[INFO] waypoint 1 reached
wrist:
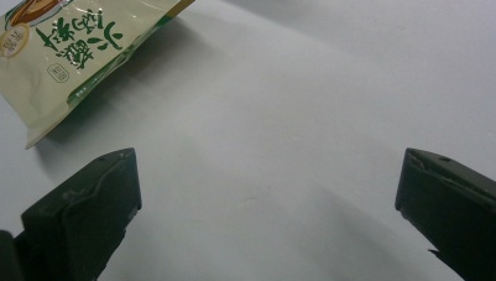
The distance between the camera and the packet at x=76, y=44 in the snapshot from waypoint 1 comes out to 18.3 cm.
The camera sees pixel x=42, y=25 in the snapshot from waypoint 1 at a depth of 19.0 cm.
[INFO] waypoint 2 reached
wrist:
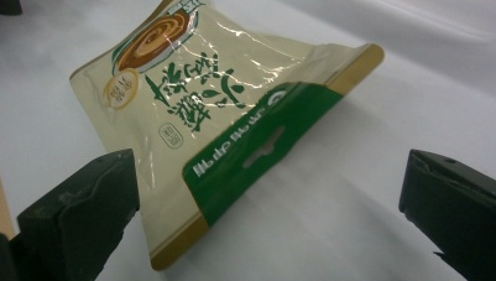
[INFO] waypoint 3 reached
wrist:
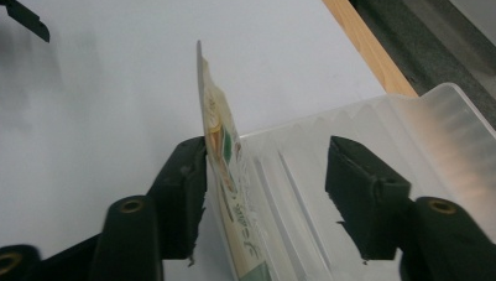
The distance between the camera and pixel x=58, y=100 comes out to 28.8 cm.
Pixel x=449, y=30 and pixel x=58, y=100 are 170.7 cm apart.
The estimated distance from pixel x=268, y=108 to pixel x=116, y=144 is 17.0 cm.
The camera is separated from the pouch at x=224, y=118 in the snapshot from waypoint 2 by 14.7 cm.
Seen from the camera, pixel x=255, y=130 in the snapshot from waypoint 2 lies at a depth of 13.3 cm.
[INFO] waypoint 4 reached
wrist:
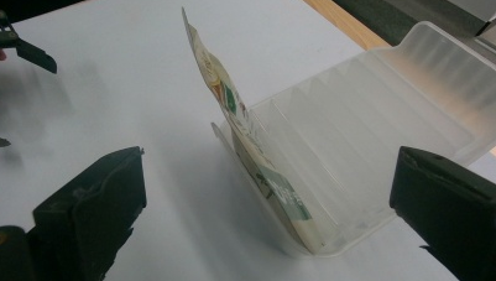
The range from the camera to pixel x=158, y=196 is 26.8 cm.
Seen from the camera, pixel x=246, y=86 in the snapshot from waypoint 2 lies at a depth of 15.4 cm.
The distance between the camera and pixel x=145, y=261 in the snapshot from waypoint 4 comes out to 23.9 cm.
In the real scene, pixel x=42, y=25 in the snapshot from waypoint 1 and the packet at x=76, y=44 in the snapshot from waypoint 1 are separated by 3.3 cm, point to point.
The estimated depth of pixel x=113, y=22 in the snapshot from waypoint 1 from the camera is 19.2 cm.
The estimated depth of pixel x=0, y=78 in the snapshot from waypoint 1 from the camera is 18.3 cm.
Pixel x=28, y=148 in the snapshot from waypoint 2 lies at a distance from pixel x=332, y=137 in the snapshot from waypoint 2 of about 19.0 cm.
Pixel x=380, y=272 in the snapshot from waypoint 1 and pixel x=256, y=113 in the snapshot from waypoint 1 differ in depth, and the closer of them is pixel x=380, y=272 in the snapshot from waypoint 1.
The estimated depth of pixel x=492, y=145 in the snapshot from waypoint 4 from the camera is 19.7 cm.
